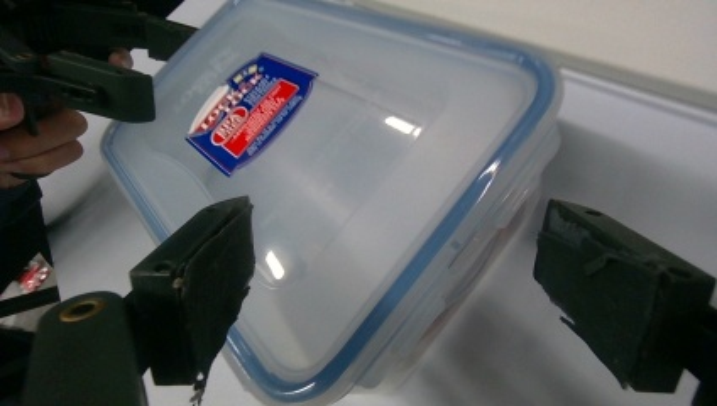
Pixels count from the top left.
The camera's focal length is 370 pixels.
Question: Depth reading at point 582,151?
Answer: The depth is 15.7 cm.

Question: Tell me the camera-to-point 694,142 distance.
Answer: I'd estimate 14.0 cm.

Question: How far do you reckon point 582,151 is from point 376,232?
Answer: approx 11.1 cm

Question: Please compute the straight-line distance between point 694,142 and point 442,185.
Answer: It's about 11.5 cm.

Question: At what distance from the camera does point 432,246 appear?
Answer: Estimated at 9.3 cm.

